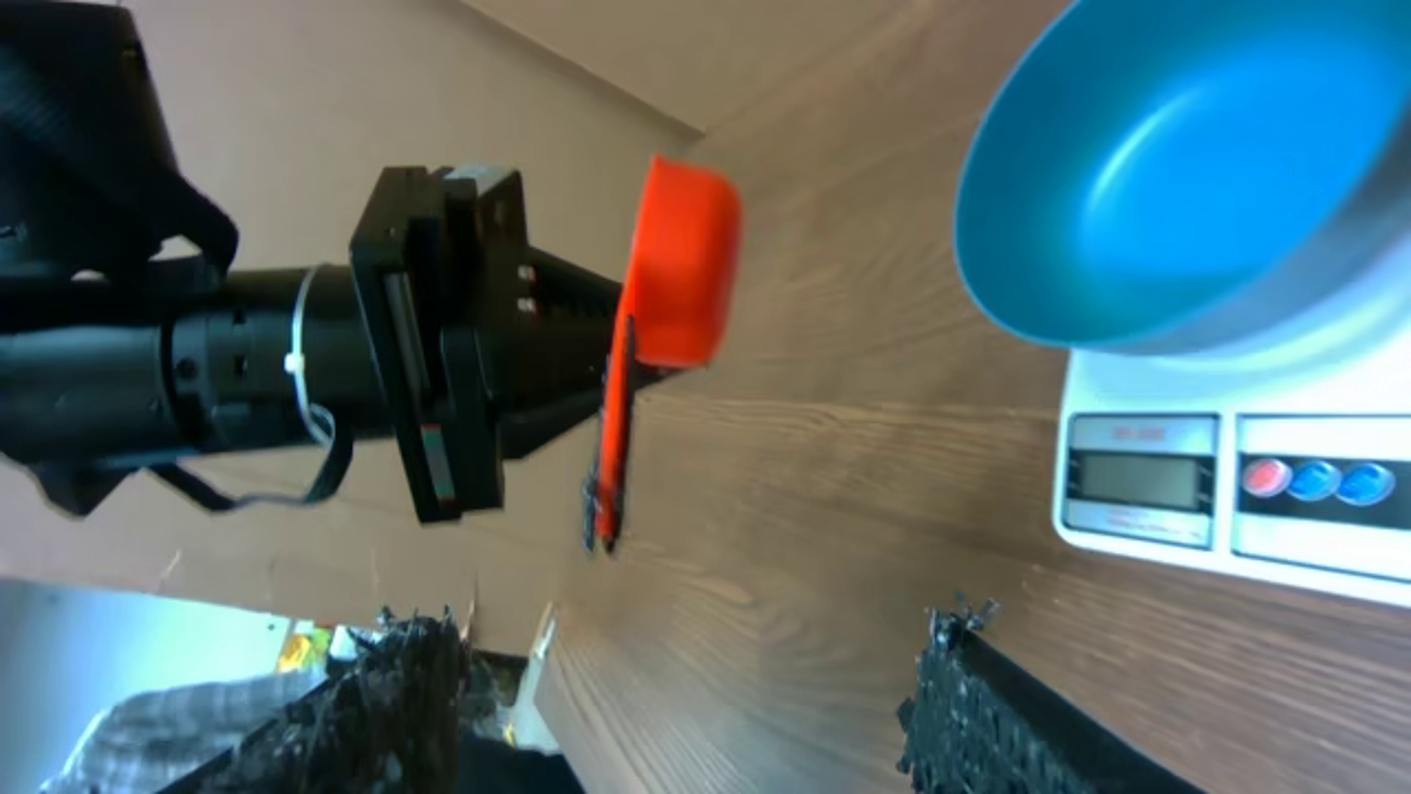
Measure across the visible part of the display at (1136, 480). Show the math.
True size ≈ 4.7 cm
Opposite edges: (1080, 478), (1194, 483)
Apparent size = sqrt((1194 - 1080)^2 + (483 - 478)^2) = 114 px
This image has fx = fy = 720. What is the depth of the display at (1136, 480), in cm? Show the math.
Depth = focal length * true size / apparent size = 720 * 4.7 / 114 = 29.7 cm
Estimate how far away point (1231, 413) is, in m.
0.283
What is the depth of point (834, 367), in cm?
56.3
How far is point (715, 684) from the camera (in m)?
0.578
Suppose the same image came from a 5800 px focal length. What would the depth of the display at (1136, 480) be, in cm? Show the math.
Depth = focal length * true size / apparent size = 5800 * 4.7 / 114 = 239.1 cm
